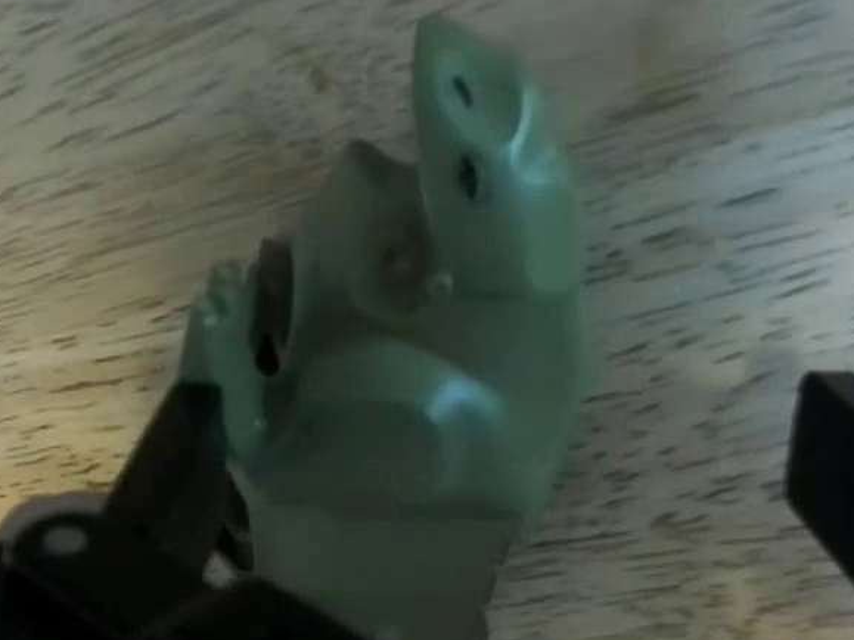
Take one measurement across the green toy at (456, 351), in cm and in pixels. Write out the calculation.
Actual size ≈ 5.3 cm
Endpoints: (254, 264), (578, 404)
Size in pixels = √((578 - 254)² + (404 - 264)²) = 353 px
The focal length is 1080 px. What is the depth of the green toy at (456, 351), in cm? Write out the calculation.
Distance = focal length × actual size / size in pixels = 1080 × 5.3 / 353 = 16.2 cm
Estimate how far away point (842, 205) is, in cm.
16.6
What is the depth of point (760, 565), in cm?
19.0
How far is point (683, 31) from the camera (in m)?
0.163
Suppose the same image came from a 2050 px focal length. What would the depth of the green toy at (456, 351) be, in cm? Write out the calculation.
Distance = focal length × actual size / size in pixels = 2050 × 5.3 / 353 = 30.8 cm
